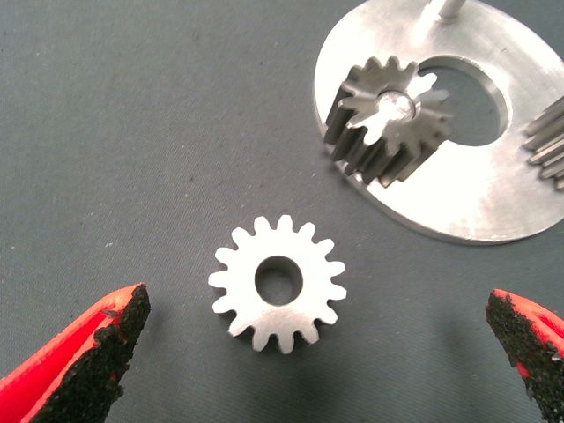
The camera is separated from the smaller gear at pixel 277,281 by 13 centimetres.
The camera is separated from the plate at pixel 477,202 by 15 centimetres.
The camera is separated from the spot at pixel 486,409 by 13 centimetres.
